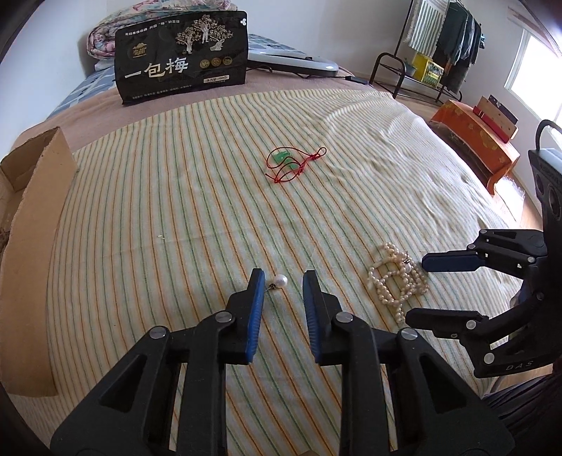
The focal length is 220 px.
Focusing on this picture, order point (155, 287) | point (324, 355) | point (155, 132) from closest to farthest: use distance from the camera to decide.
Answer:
point (324, 355), point (155, 287), point (155, 132)

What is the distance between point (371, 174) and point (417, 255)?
0.100 meters

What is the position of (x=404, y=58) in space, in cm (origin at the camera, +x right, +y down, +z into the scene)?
(114.6, -152.6, 134.1)

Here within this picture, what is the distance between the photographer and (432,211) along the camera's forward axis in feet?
0.672

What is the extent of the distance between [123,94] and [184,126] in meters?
0.187

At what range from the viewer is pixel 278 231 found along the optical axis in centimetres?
15.9

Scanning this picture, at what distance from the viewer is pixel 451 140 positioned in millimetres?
1215

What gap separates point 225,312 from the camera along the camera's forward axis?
0.077 metres

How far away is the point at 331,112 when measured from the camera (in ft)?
0.942

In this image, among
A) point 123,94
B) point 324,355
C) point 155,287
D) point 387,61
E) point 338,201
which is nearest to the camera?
point 324,355

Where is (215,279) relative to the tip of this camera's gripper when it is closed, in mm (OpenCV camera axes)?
(-42, 3, 0)

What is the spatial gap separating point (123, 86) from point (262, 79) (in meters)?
0.269

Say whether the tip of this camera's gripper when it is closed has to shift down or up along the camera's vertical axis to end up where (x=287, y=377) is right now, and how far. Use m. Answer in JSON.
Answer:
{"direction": "down", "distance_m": 0.057}

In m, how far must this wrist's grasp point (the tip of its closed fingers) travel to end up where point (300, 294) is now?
0.018

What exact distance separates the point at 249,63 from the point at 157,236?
0.450 meters

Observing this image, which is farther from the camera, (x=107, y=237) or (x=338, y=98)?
(x=338, y=98)

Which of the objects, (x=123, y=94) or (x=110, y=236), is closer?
(x=110, y=236)

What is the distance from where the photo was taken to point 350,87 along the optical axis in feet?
1.340

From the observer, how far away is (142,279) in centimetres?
12.0

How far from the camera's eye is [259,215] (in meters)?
0.165

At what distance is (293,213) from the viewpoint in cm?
17.0

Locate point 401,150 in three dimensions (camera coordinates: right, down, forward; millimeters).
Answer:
(172, -101, 265)

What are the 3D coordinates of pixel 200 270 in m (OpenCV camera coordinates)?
(-0.053, 0.033, 0.132)

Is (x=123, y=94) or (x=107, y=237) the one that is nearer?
(x=107, y=237)

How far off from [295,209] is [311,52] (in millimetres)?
1889

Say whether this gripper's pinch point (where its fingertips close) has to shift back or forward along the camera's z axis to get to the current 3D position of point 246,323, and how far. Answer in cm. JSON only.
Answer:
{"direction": "back", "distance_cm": 5.7}

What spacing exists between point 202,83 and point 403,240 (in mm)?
379
